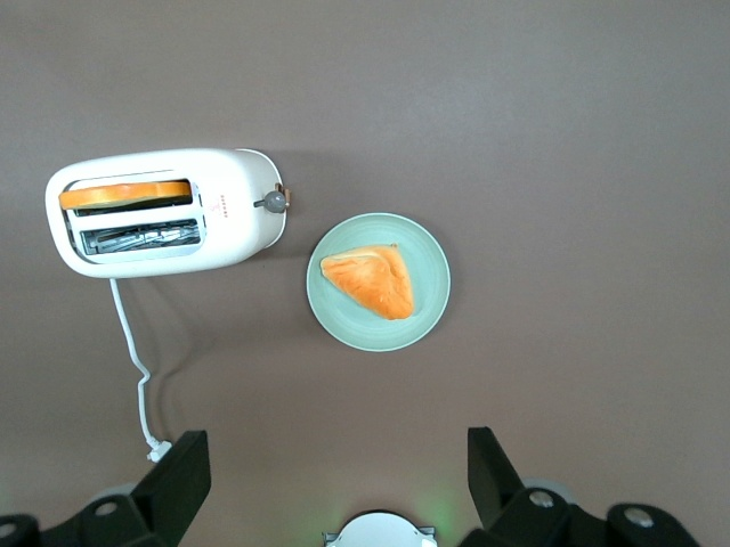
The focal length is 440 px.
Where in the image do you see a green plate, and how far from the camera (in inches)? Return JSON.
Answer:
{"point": [421, 303], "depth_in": 24.9}
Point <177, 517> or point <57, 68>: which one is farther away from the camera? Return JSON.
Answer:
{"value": "point <57, 68>"}
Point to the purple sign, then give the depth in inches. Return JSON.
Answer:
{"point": null, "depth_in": null}
